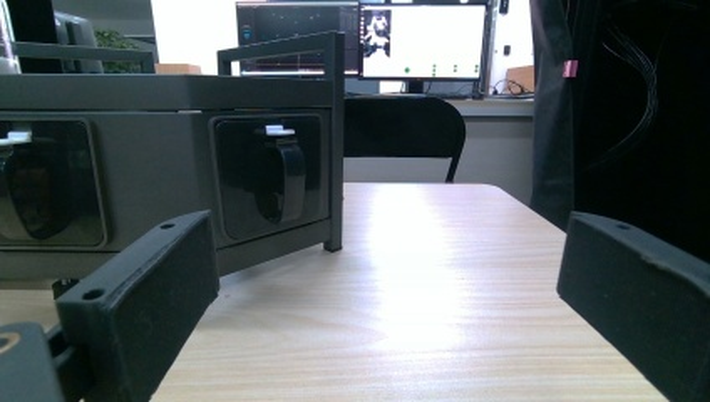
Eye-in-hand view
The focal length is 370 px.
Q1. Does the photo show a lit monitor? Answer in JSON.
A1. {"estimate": true}

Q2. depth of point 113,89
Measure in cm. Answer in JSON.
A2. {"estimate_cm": 14.2}

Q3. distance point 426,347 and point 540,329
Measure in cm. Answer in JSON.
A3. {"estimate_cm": 5.0}

